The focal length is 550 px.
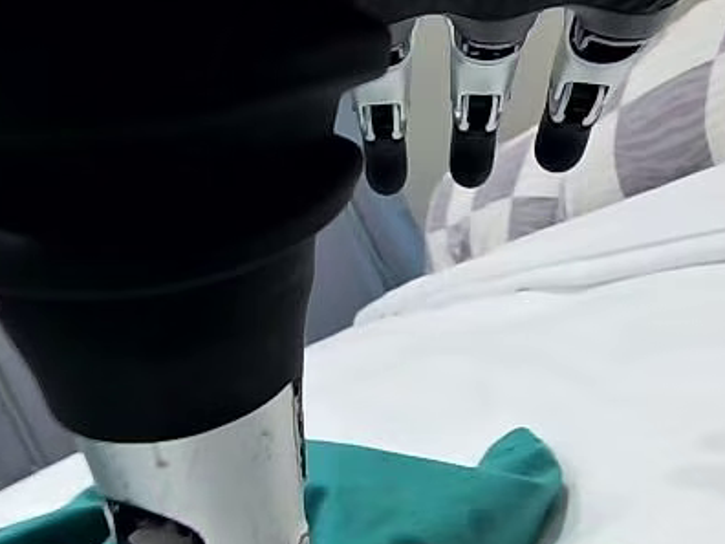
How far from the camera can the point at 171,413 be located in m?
0.061

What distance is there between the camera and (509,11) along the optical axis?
3.59 inches

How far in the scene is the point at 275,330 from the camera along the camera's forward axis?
6.3 centimetres

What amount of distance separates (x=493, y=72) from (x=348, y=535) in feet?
0.475

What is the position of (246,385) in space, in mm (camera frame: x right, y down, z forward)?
(-13, 13, 63)

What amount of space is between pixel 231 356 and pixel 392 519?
4.91 inches

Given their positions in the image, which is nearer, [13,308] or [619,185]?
[13,308]

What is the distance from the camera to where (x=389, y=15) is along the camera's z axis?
0.083 m

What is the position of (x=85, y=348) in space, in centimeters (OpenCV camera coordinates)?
(-2.8, 0.8, 5.8)

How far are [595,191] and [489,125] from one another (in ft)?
1.713

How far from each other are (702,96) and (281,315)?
1.978 feet

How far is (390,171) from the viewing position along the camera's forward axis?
18.9 cm

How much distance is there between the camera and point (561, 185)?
2.340ft

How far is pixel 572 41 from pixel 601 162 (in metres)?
0.570

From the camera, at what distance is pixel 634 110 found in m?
0.613

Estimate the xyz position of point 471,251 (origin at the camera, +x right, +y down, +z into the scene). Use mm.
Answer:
(181, -33, 908)

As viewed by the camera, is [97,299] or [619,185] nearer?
[97,299]

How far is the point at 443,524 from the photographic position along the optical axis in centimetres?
15.9

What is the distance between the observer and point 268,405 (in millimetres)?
67

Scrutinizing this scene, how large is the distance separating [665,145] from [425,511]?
532 millimetres
